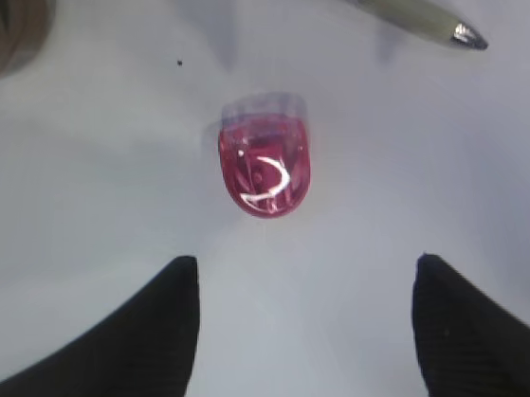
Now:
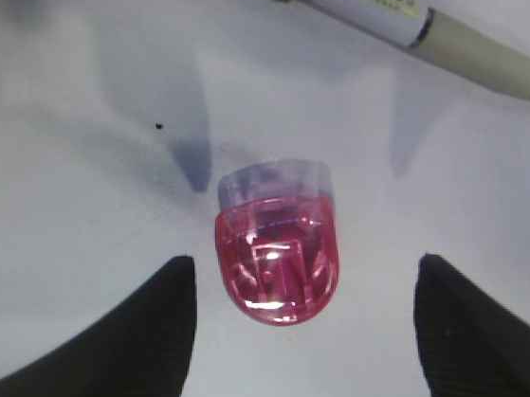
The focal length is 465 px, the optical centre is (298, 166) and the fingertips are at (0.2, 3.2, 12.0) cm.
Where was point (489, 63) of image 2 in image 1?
[415, 12]
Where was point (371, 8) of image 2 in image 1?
out of view
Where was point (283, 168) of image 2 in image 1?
[270, 99]
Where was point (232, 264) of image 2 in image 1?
[231, 167]
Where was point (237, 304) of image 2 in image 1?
[234, 199]
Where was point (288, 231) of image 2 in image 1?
[272, 142]
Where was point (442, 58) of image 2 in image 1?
[382, 10]
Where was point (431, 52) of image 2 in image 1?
[374, 5]
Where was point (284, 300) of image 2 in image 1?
[270, 197]
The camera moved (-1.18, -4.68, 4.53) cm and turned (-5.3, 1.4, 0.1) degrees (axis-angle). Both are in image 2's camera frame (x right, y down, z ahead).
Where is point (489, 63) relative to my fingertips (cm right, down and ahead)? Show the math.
In image 1: (415, 12)
Lens distortion: small
With the camera's turn undone = (415, 12) rotated by (5.3, -1.4, -0.1) degrees = (407, -36)
Shift in y = -36 - 63 = -99 px
Pixels from centre = -36 - 166 = -202 px
Depth = (focal length × move down - pixels from centre × move ahead) / shift = (465 × (-4.68) - (-202) × 4.53) / (-99) = (-2176.2 - (-915.06)) / (-99) = -1261.14 / (-99) = 12.7 cm
Right of the camera = (x - centre x) × depth / focal length = (489 - 298) × 12.7 / 465 = 5.2 cm
Down from the camera = (y - centre y) × depth / focal length = (63 - 166) × 12.7 / 465 = -2.8 cm
Offset = (right, down, depth) - fingertips = (5.2, -2.8, 12.7) - (0.2, 3.2, 12.0) = (5.0, -6.0, 0.7) cm
Between the fingers? no
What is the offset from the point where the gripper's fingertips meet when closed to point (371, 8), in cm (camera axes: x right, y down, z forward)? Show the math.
In image 1: out of view, so can't triangulate
Depth by eye ≈ 12.1 cm
Right of the camera = (x - centre x) × depth / focal length = (371 - 298) × 12.1 / 465 = 1.9 cm
Down from the camera = (y - centre y) × depth / focal length = (8 - 166) × 12.1 / 465 = -4.1 cm
Offset = (right, down, depth) - fingertips = (1.9, -4.1, 12.1) - (0.2, 3.2, 12.0) = (1.7, -7.3, 0.1) cm
Between the fingers? no
